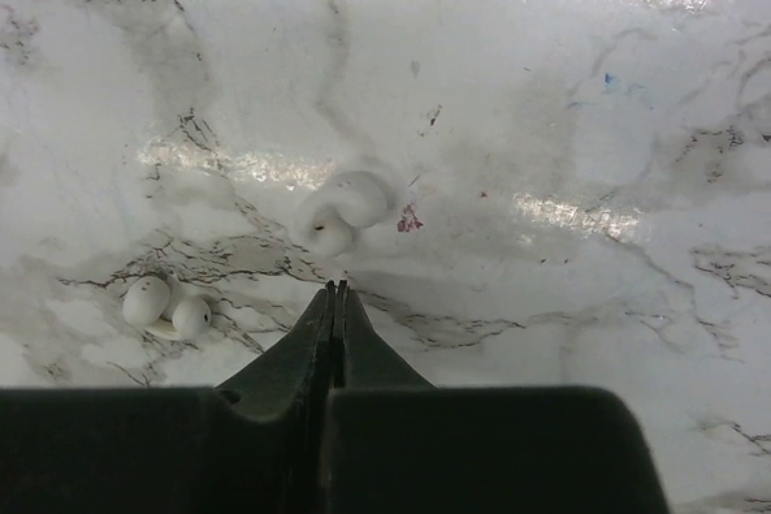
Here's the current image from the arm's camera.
What is the remaining forward travel for the fingers to reach the marble?
1. 3 centimeters
2. 2 centimeters
1.

Side offset from my fingertips to the marble?
1. 6 centimeters to the left
2. 6 centimeters to the right
2.

